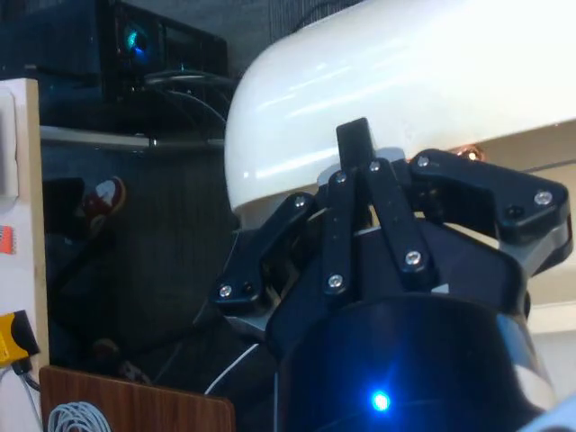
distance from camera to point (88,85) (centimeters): 111.8
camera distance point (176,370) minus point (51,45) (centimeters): 60.0
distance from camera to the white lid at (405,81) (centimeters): 26.7
